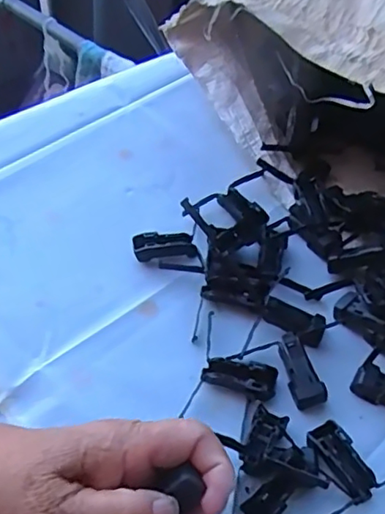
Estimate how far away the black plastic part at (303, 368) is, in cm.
37.5
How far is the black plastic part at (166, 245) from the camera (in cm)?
43.5
